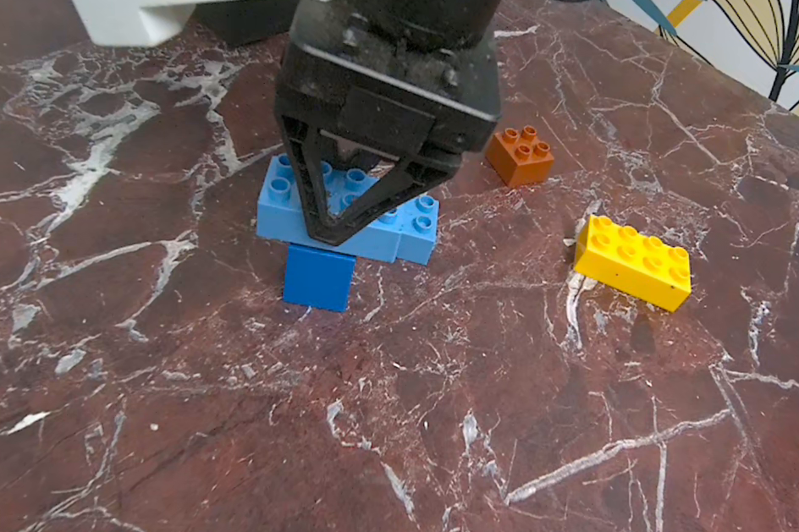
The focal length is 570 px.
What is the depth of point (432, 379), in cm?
27.9
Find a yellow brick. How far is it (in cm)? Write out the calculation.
Position in the image: (622, 258)
Endpoints: (578, 239), (690, 286)
Apparent size = sqrt((690 - 578)^2 + (286 - 239)^2) = 121 px
Actual size ≈ 6.9 cm
Distance = focal length * actual size / apparent size = 570 * 6.9 / 121 = 32.5 cm
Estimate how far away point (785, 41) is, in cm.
59.4
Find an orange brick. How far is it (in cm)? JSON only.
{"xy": [520, 156], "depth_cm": 37.7}
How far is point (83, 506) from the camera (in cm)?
21.2
